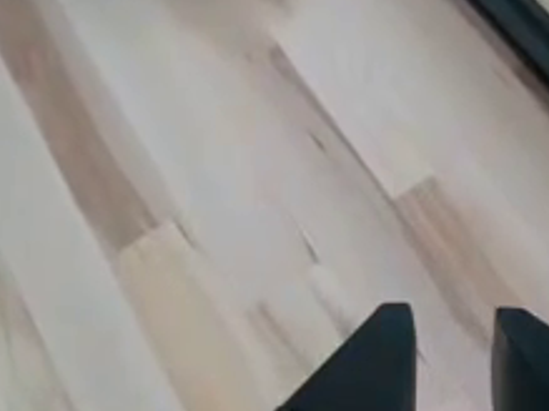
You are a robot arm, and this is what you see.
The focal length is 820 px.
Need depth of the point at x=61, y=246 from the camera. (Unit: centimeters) 42.2 cm.
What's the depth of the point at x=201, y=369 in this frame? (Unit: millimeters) 378 mm.
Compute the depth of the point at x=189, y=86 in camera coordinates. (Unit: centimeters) 44.2 cm.
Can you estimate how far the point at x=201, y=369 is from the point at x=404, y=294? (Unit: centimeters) 9.9 cm.
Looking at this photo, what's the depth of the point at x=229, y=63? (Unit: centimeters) 44.1 cm.
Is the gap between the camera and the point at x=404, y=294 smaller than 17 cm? No.
